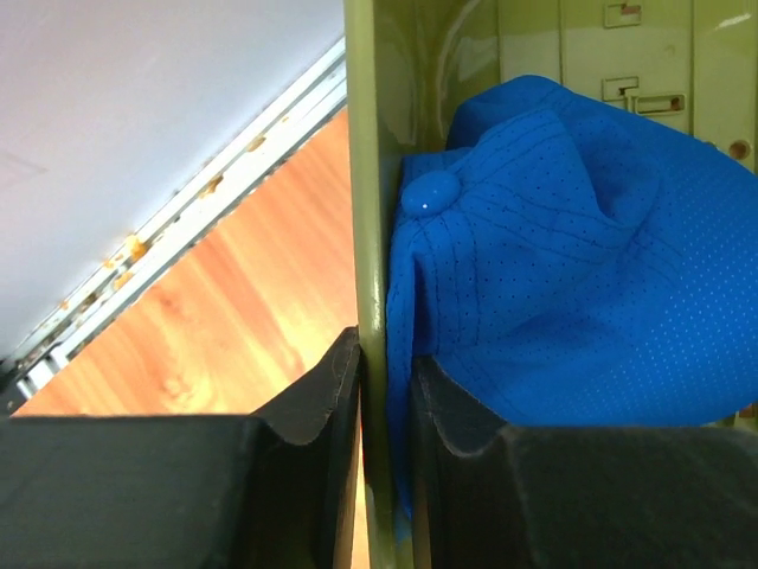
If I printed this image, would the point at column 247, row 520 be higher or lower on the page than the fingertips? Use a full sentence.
The point at column 247, row 520 is lower in the image.
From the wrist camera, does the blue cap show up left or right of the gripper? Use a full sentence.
With the gripper as reference, the blue cap sits to the right.
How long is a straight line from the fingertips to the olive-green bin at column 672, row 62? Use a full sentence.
From the end effector fingertips to the olive-green bin it is 222 millimetres.
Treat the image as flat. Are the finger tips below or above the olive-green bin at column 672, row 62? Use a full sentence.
The finger tips appear below the olive-green bin at column 672, row 62 in the image.
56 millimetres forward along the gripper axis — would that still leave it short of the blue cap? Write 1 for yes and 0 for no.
0
